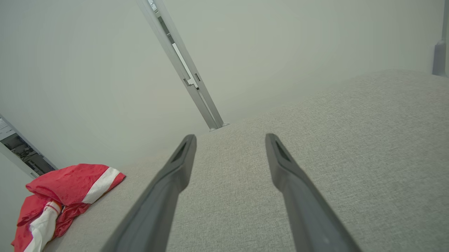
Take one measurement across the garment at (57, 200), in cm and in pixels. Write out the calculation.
Real span: about 13.6 cm
Opposite edges: (37, 178), (74, 218)
Span in pixels = sqrt((74 - 37)^2 + (218 - 178)^2) = 54 px
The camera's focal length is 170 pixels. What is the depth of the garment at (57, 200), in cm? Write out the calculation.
Distance from the camera = focal length * real span / span in pixels = 170 * 13.6 / 54 = 42.8 cm
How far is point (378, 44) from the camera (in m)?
0.639
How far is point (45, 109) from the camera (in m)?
0.826
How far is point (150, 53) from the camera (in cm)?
69.3
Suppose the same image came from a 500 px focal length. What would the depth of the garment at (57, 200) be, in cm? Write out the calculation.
Distance from the camera = focal length * real span / span in pixels = 500 * 13.6 / 54 = 125.9 cm
